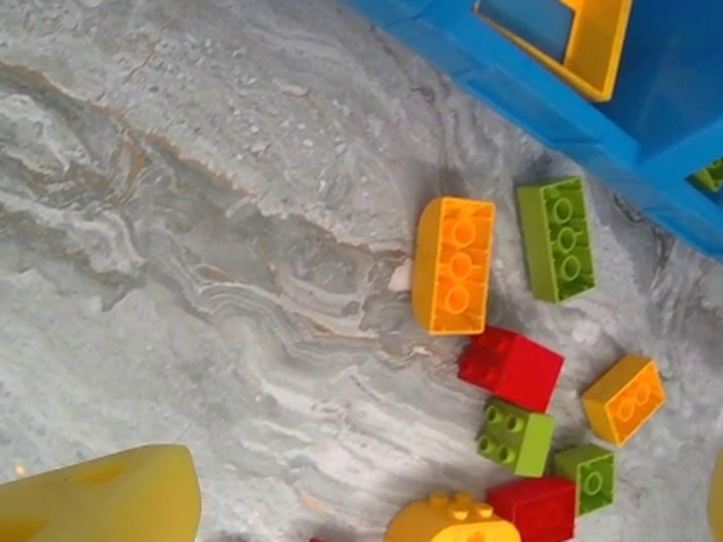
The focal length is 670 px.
Question: How wide is the orange brick at (454,266) from the gripper's point of view? Measure in cm. Digits only.
Answer: 3.8

Question: What length does the orange brick at (454,266) have? Measure in cm. Digits only.
Answer: 6.5

Question: What depth does the camera see the green brick at (556,237) at? Measure in cm. Digits only.
Answer: 35.2

